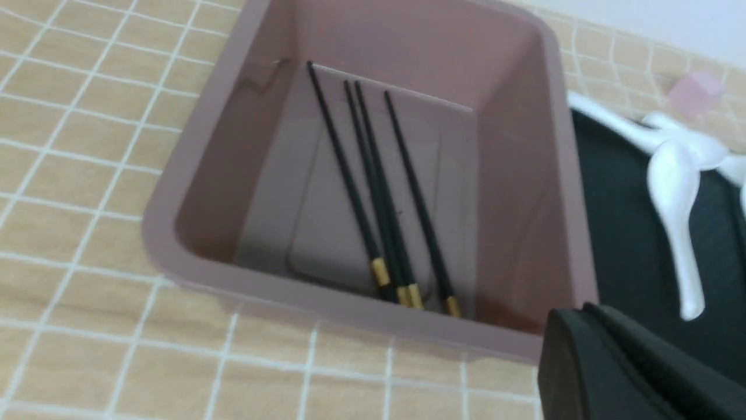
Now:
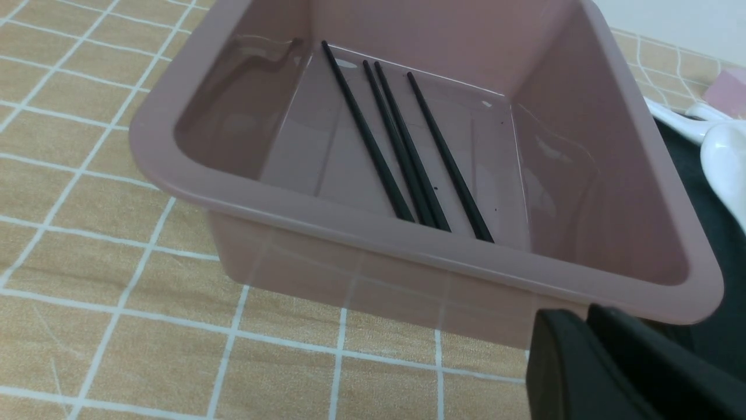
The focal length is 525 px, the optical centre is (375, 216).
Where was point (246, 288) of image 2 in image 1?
[235, 315]
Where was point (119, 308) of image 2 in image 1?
[135, 339]
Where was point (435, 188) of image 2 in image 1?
[399, 212]
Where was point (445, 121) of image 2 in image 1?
[416, 141]
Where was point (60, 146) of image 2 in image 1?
[79, 188]
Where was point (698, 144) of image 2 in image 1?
[648, 156]
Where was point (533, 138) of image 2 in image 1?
[492, 161]
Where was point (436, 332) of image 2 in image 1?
[388, 349]
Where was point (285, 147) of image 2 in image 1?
[270, 178]
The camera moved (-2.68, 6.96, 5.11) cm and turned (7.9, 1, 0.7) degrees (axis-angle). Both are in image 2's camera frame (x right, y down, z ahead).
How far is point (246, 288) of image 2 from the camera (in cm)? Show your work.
Same point in image 1: (235, 315)
Lens distortion: small
With the camera's turn undone = (235, 315) rotated by (-7.9, -1, -0.7) degrees = (221, 395)
Disparity in y = 395 - 288 = 107 px
Pixels from centre = 395 - 216 = 179 px
Depth = (focal length · move down - pixels from centre · move ahead) / disparity = (525 · 6.96 - 179 · 5.11) / 107 = (3654 - 914.69) / 107 = 2739.31 / 107 = 25.6 cm
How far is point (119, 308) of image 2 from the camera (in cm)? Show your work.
Same point in image 1: (135, 339)
Lens distortion: small
With the camera's turn undone = (135, 339) rotated by (-7.9, -1, -0.7) degrees = (115, 423)
Disparity in y = 423 - 308 = 115 px
Pixels from centre = 423 - 216 = 207 px
Depth = (focal length · move down - pixels from centre · move ahead) / disparity = (525 · 6.96 - 207 · 5.11) / 115 = (3654 - 1057.77) / 115 = 2596.23 / 115 = 22.6 cm
